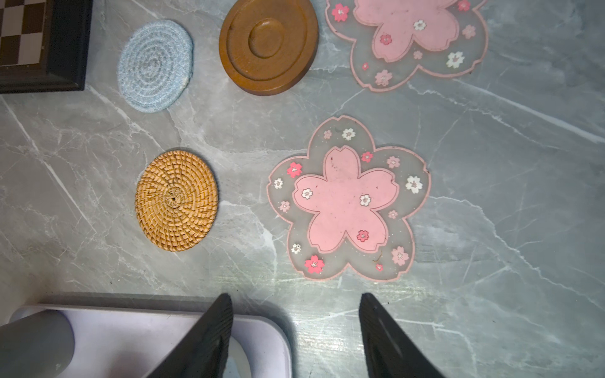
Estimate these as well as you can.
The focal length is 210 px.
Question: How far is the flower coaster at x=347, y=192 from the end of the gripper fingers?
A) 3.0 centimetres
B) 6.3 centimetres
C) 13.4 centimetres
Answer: C

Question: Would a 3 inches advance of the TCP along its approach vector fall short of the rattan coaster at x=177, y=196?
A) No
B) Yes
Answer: B

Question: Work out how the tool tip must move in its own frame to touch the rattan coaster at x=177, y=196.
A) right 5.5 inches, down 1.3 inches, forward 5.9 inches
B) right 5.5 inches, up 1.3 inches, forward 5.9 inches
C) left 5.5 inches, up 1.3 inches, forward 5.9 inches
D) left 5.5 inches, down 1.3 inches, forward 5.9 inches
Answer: D

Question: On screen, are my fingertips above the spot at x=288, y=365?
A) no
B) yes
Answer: B

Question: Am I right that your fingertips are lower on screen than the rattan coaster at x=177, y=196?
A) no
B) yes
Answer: B

